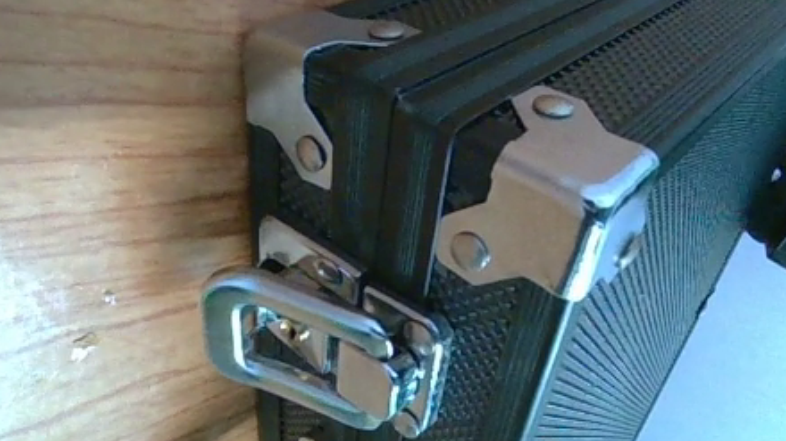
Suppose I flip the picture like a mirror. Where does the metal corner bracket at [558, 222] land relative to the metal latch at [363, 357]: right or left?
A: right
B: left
B
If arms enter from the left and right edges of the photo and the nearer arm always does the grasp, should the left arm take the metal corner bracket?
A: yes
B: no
B
